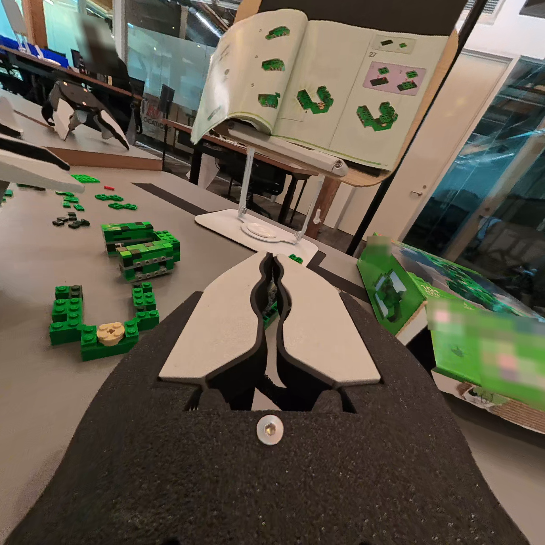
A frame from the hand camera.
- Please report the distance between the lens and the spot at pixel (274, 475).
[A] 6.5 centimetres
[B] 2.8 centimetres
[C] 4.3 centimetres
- [C]
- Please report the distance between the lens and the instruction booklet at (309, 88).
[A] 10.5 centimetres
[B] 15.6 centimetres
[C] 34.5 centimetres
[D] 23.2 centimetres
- [C]
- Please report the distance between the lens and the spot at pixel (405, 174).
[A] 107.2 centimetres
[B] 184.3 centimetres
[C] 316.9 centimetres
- [C]
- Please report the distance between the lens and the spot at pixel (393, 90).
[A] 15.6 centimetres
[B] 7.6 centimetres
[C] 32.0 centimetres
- [C]
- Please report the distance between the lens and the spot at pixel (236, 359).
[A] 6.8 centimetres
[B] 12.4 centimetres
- [A]
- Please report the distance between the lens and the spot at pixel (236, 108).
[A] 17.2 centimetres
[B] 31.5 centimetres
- [B]
